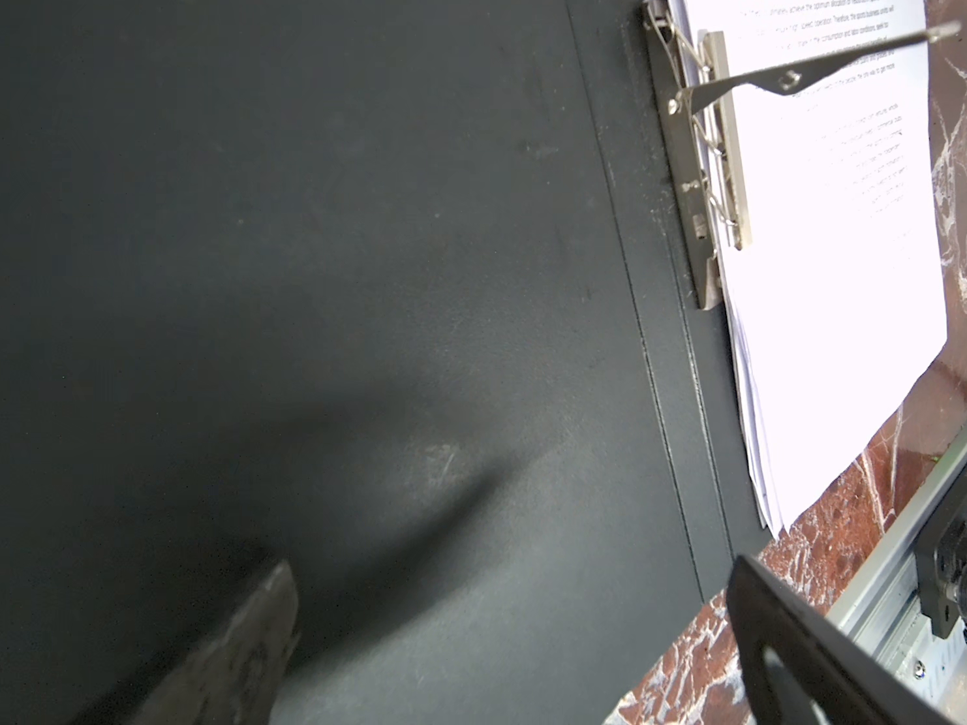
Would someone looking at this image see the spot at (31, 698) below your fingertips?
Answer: yes
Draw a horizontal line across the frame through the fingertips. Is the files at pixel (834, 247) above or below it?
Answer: above
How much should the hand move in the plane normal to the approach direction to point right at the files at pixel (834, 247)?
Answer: 15.8 cm to the right / 2.7 cm up
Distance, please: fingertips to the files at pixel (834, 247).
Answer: ~21.4 cm
